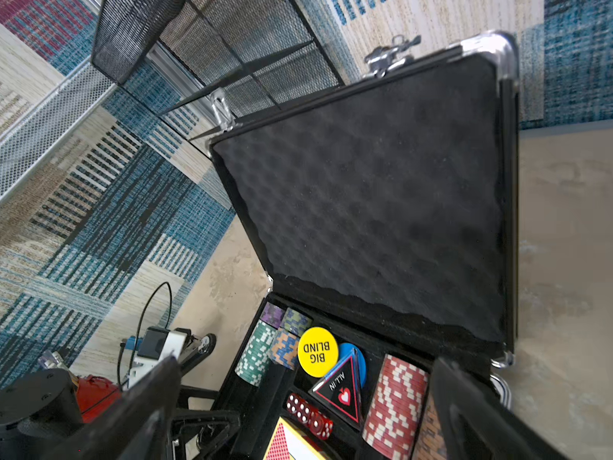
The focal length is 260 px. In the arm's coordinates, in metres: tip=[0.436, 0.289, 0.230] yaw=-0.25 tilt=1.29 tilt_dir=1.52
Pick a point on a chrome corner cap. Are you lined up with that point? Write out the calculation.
Chrome corner cap: at (493, 43)
Spot straight below the gripper: (450, 444)
Offset right in the image ≈ 0.110 m
Offset up in the image ≈ 0.110 m
Image right, in the arm's axes = (cos(yaw), sin(yaw)) = (cos(-0.25), sin(-0.25)) = (0.969, -0.247)
Image up, in the arm's axes = (-sin(yaw), cos(yaw)) = (0.247, 0.969)
Move = offset right · image right + offset up · image up = 0.110 · (0.969, -0.247) + 0.110 · (0.247, 0.969) = (0.134, 0.079) m
Goal = tip + move = (0.436, 0.289) + (0.134, 0.079) = (0.570, 0.368) m
Length of the move = √(0.134² + 0.079²) = 0.156 m
Lined up (within 0.02 m)? 0.156 ≥ 0.02, so no
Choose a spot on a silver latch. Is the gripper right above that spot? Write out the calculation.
Silver latch: at (384, 61)
Spot straight below the gripper: (450, 444)
Offset right in the image ≈ 0.067 m (as if seen from straight overhead; perspective puts the point's pixel left of the landing spot)
Offset up in the image ≈ 0.140 m
Image right, in the arm's axes = (cos(yaw), sin(yaw)) = (cos(-0.25), sin(-0.25)) = (0.969, -0.247)
Image up, in the arm's axes = (-sin(yaw), cos(yaw)) = (0.247, 0.969)
Move = offset right · image right + offset up · image up = 0.067 · (0.969, -0.247) + 0.140 · (0.247, 0.969) = (0.100, 0.119) m
Goal = tip + move = (0.436, 0.289) + (0.100, 0.119) = (0.536, 0.408) m
Length of the move = √(0.100² + 0.119²) = 0.155 m
Lined up (within 0.02 m)? 0.155 ≥ 0.02, so no
